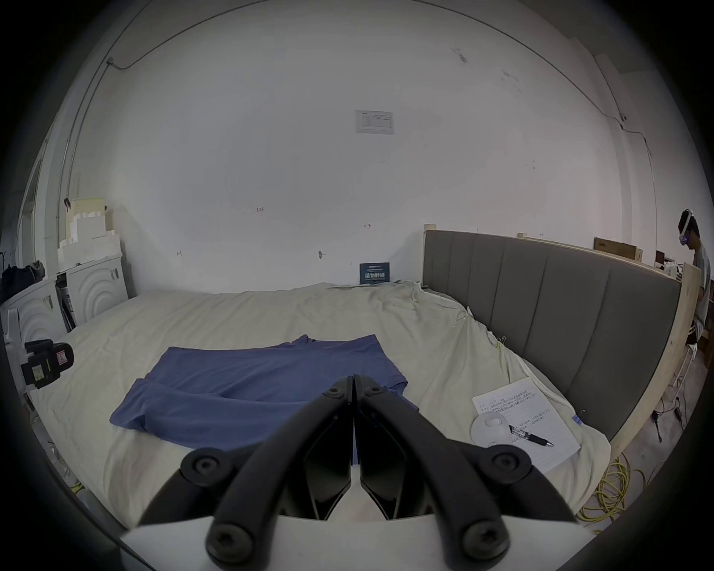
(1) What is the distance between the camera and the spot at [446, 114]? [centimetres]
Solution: 99 centimetres.
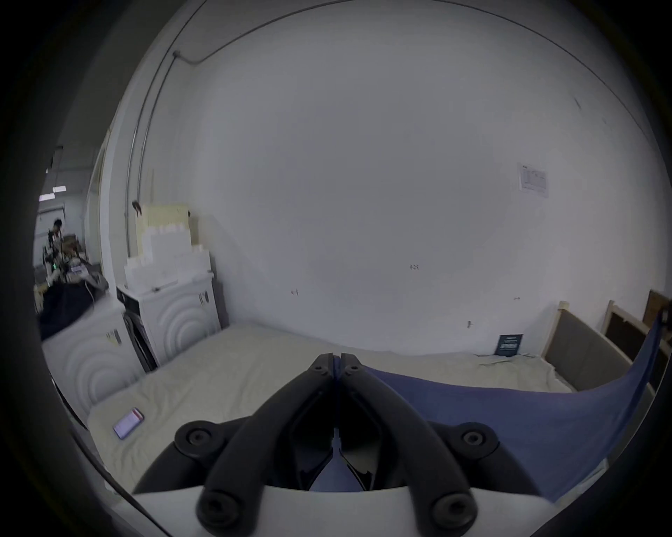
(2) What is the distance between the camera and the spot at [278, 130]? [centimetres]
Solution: 95 centimetres.
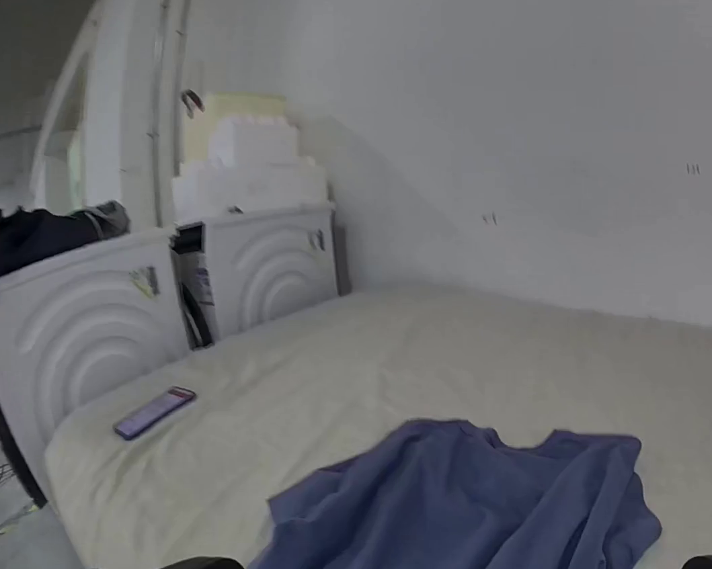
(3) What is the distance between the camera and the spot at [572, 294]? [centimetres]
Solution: 108 centimetres.
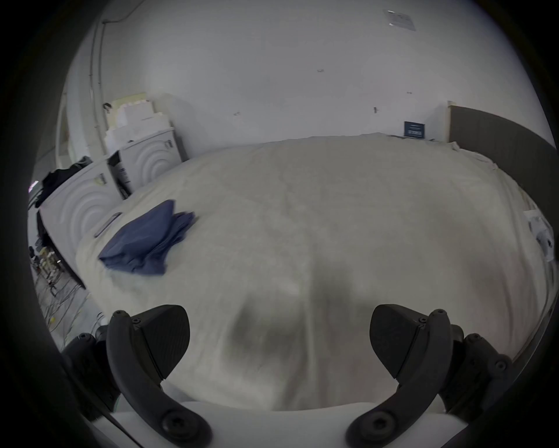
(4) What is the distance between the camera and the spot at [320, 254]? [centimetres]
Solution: 20 centimetres.
